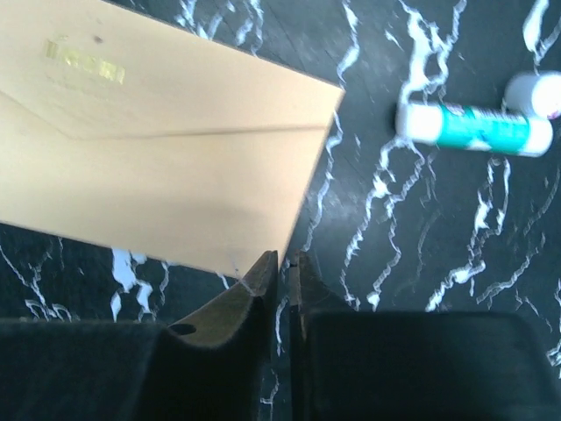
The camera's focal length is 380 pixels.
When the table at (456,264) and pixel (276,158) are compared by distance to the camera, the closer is pixel (276,158).
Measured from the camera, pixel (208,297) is 216 millimetres away.
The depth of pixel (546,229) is 220 millimetres.
